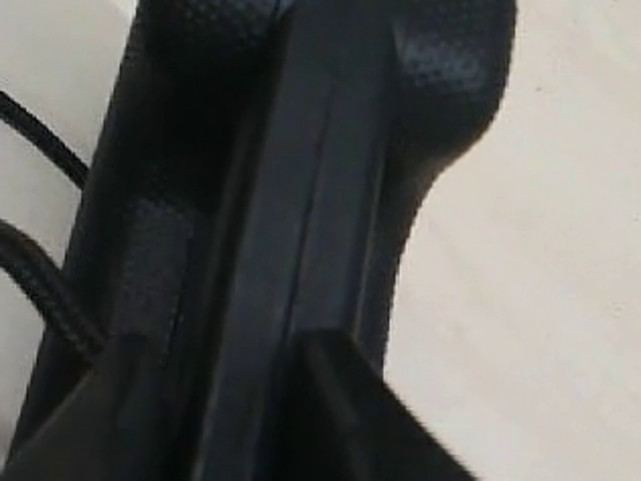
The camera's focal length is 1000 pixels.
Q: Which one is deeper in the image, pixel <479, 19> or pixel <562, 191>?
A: pixel <562, 191>
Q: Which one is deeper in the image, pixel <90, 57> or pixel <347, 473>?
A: pixel <90, 57>
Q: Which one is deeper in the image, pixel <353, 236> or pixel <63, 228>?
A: pixel <63, 228>
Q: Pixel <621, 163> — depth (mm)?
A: 387 mm
